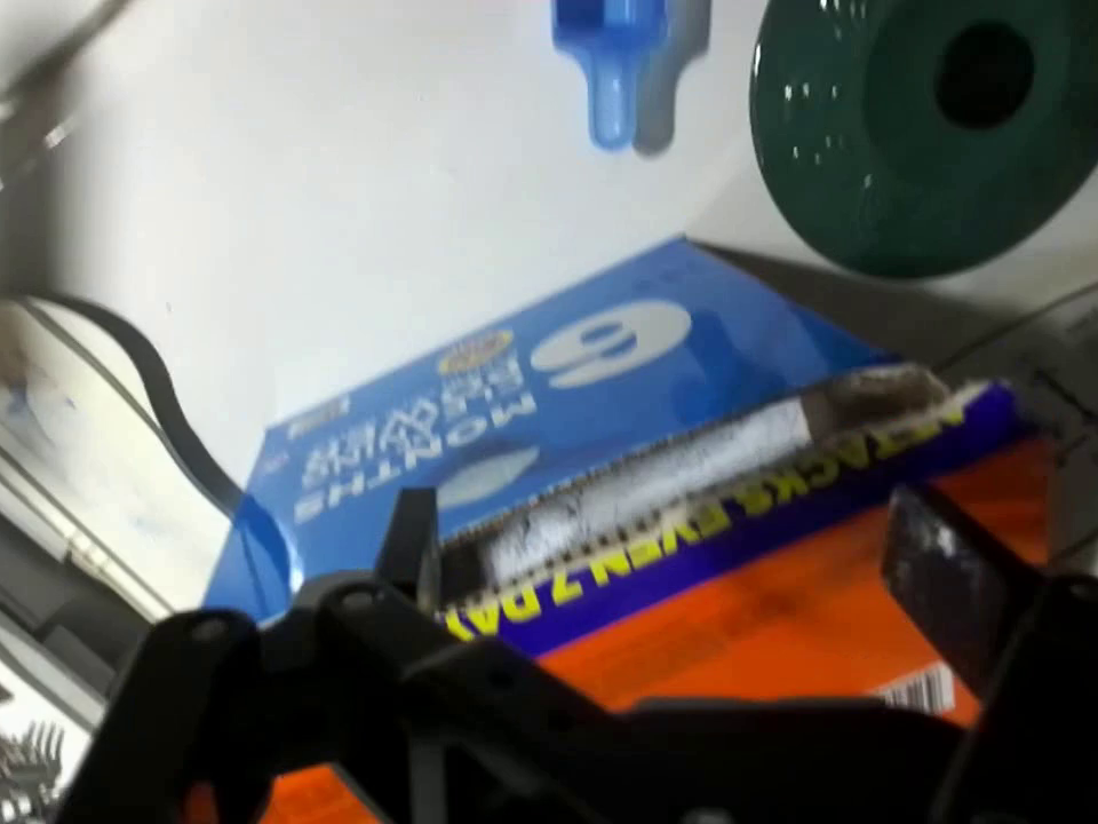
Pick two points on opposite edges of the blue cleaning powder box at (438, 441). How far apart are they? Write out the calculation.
True size ~ 27.8 cm
Edges: (232, 527), (785, 299)
Apparent size = sqrt((785 - 232)**2 + (527 - 299)**2) = 598 px
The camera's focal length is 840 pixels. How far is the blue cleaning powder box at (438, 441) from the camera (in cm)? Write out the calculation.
Depth = focal length * true size / apparent size = 840 * 27.8 / 598 = 39.1 cm
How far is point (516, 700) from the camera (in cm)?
8.8
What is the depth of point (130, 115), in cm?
45.9
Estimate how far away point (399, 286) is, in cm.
50.5
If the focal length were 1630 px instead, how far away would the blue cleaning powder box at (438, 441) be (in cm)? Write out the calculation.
Depth = focal length * true size / apparent size = 1630 * 27.8 / 598 = 75.8 cm
